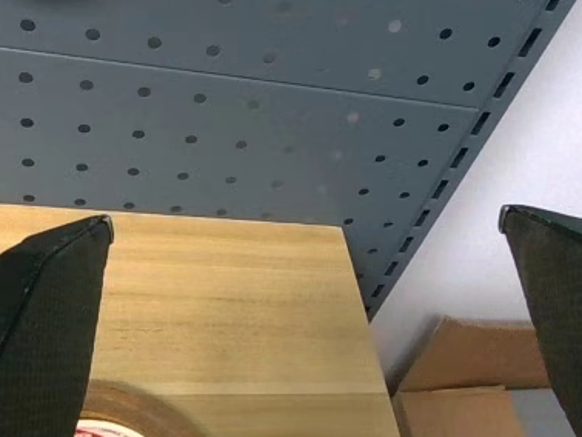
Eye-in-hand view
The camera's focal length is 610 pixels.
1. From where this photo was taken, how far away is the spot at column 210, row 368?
About 0.27 meters
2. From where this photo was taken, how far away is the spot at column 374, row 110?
About 0.29 meters
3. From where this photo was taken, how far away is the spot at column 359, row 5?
About 0.24 meters
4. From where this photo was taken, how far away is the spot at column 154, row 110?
About 0.27 meters
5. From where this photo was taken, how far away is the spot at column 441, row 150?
About 0.31 meters
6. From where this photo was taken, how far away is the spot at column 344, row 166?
About 0.31 meters
